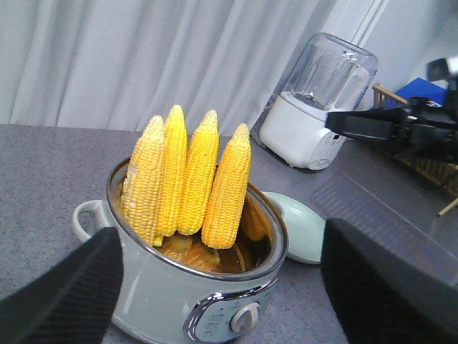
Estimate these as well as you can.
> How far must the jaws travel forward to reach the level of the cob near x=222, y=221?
roughly 325 mm
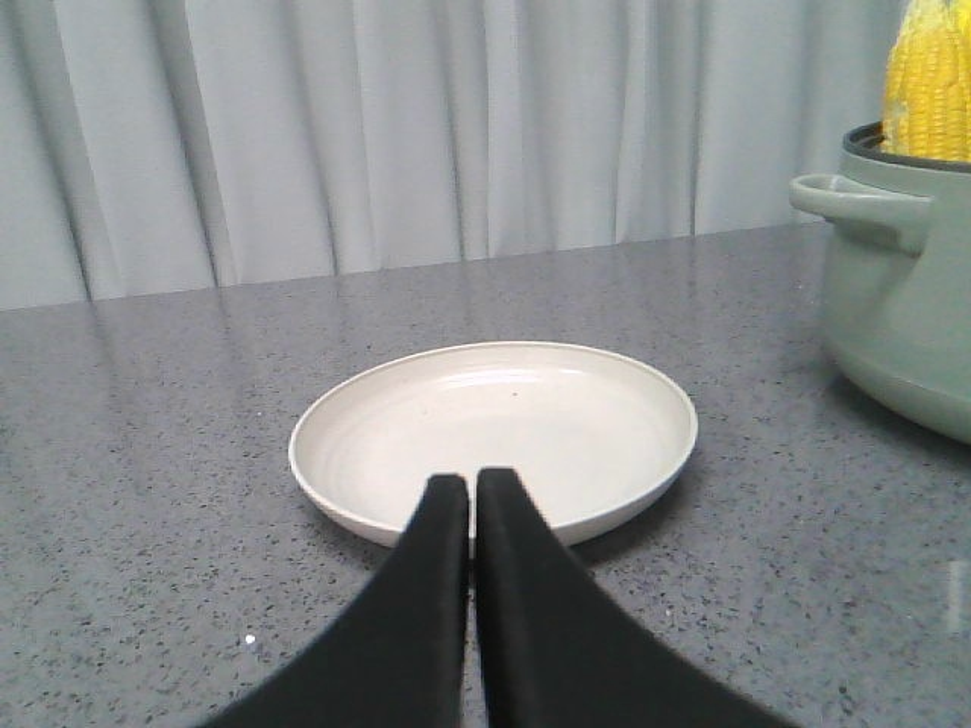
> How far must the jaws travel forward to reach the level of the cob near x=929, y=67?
roughly 307 mm
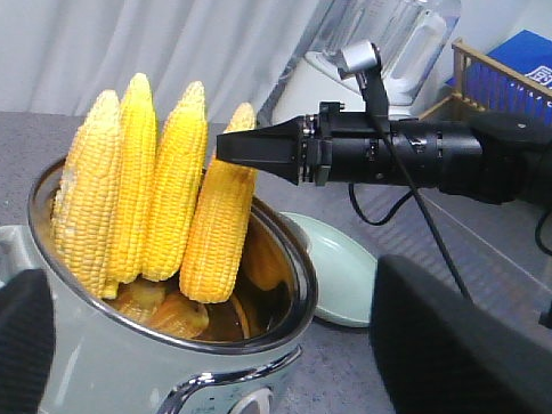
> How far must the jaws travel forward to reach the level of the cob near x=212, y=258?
roughly 326 mm
